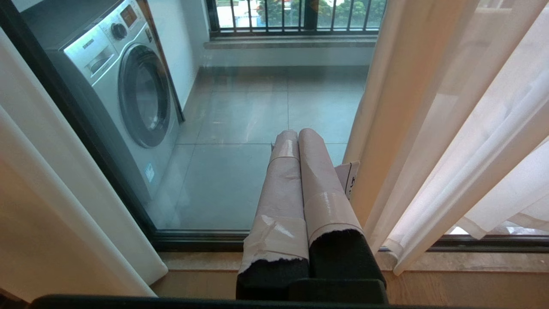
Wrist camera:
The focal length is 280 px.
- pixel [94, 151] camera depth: 89.9 centimetres
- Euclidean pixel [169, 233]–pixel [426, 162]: 110.1 centimetres
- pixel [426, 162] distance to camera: 74.0 centimetres
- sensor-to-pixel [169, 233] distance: 127.6 centimetres
